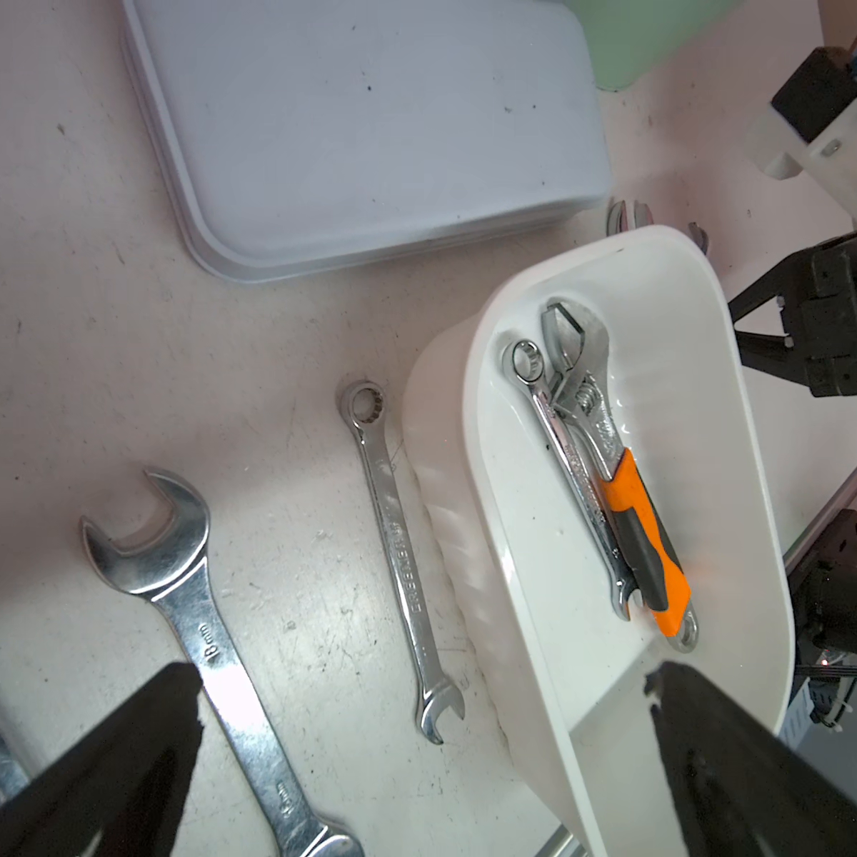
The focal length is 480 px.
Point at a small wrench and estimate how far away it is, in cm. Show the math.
Position in the image: (360, 403)
Edge pixels: (359, 382), (441, 711)
Span in the image = √((441 − 359)² + (711 − 382)²) = 339 px
Actual span ≈ 13.8 cm
Distance from the camera = focal length × actual span / span in the image = 480 × 13.8 / 339 = 19.5 cm
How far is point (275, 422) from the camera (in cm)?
17.8
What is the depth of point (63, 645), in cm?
14.4
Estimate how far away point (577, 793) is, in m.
0.165
